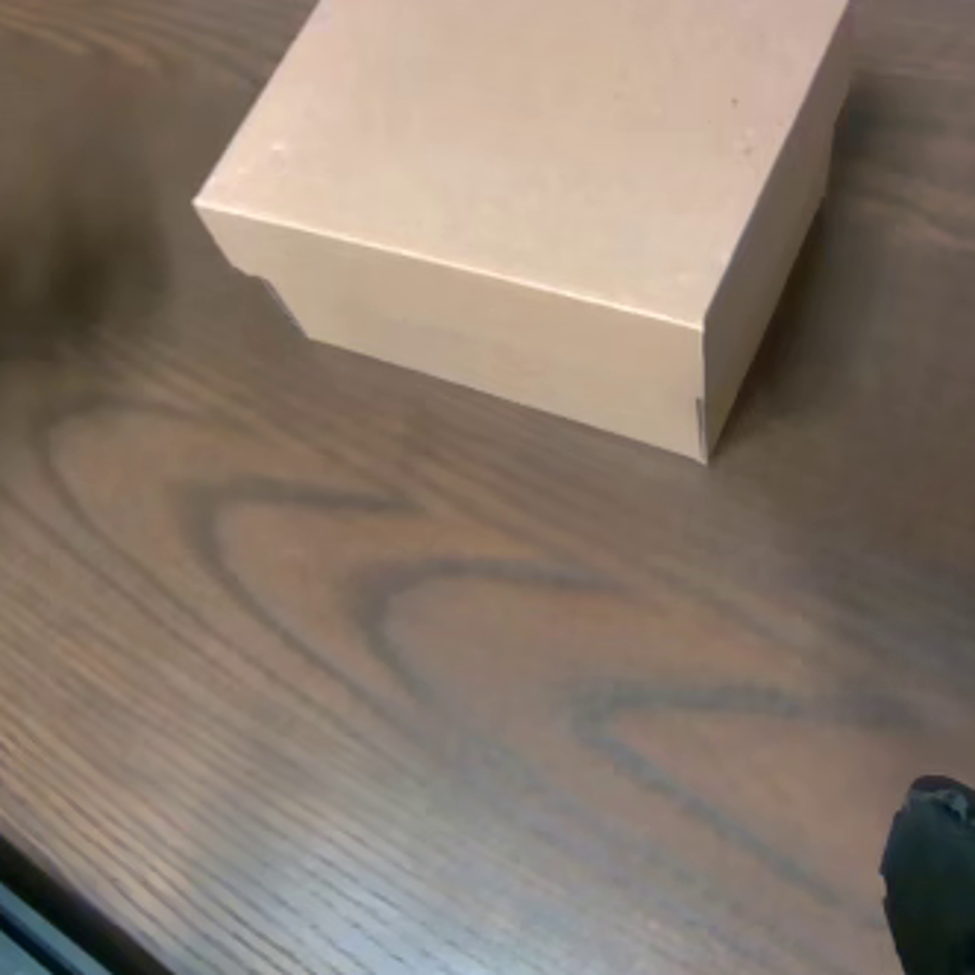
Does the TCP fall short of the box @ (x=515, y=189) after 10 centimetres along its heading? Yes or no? yes
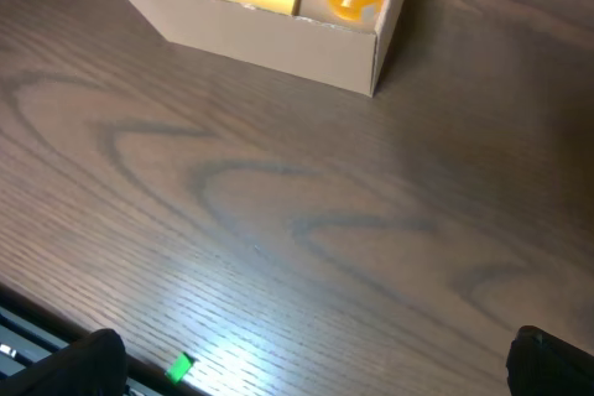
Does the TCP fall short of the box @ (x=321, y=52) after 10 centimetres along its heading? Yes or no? yes
